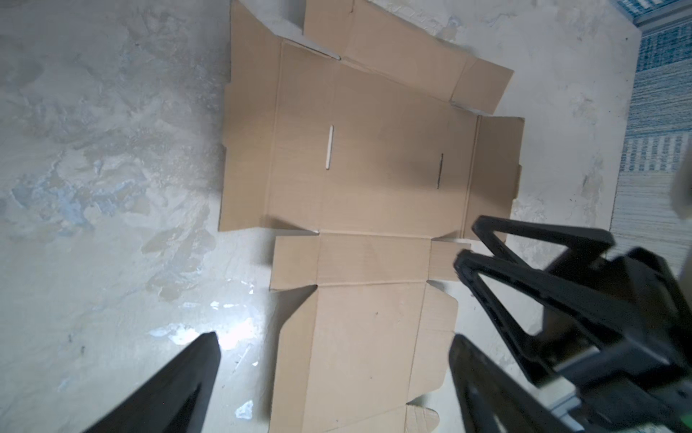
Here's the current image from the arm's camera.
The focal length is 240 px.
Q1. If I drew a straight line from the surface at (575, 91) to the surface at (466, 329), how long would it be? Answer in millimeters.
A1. The distance of the surface at (575, 91) from the surface at (466, 329) is about 409 mm.

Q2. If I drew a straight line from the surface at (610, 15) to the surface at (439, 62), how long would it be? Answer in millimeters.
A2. The distance of the surface at (610, 15) from the surface at (439, 62) is about 429 mm.

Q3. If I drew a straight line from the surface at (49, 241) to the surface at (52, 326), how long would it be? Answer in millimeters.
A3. The distance of the surface at (49, 241) from the surface at (52, 326) is about 54 mm.

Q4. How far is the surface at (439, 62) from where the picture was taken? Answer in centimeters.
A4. Along the camera's viewing axis, the surface at (439, 62) is 27.6 cm out.

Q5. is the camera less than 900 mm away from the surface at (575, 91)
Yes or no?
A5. Yes

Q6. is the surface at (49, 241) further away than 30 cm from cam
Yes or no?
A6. No

